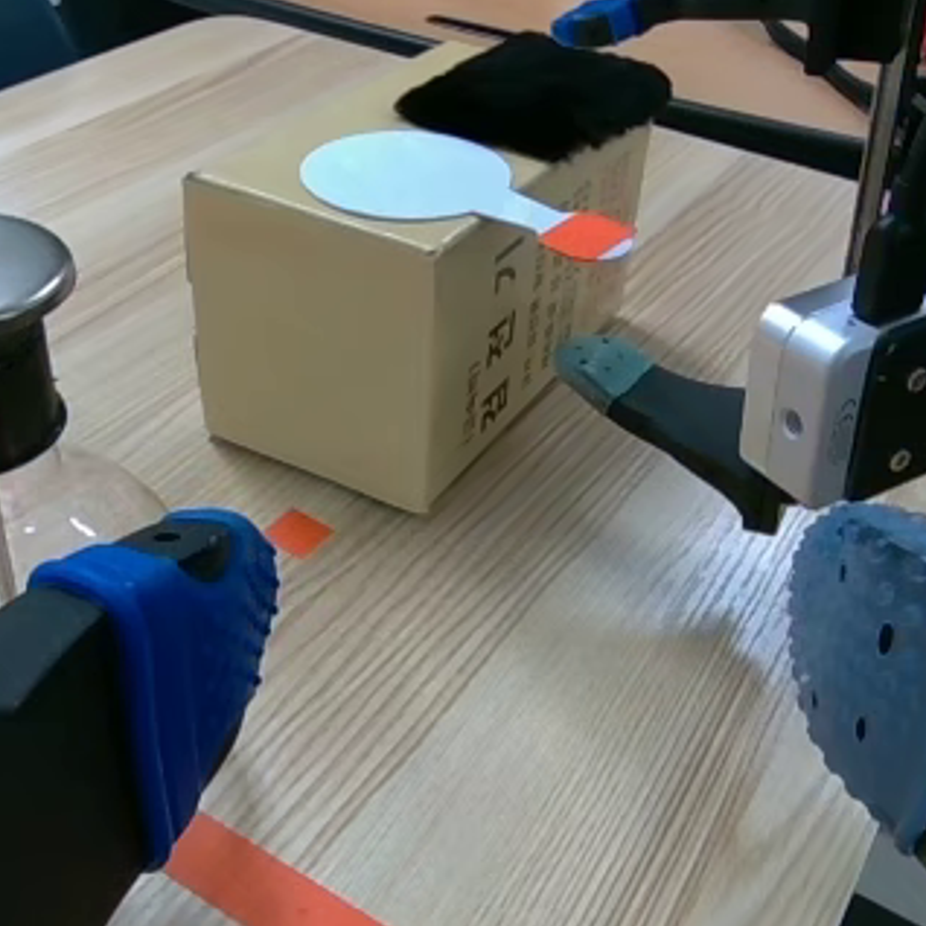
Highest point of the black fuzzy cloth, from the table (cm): 11.5
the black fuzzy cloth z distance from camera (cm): 41.5
